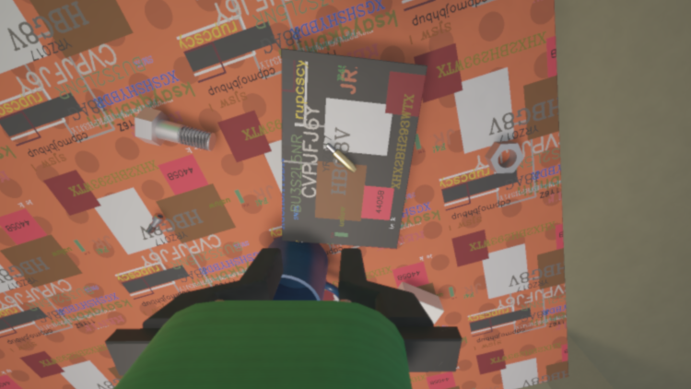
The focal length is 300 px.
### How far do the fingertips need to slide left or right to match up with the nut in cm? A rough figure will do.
Right by 20 centimeters

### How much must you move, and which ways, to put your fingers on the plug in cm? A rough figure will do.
Right by 1 centimeter, up by 1 centimeter, forward by 18 centimeters

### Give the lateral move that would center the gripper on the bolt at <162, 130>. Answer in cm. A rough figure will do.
Left by 17 centimeters

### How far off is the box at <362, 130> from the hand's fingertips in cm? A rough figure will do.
20 centimeters

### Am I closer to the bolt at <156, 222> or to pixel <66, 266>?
The bolt at <156, 222>

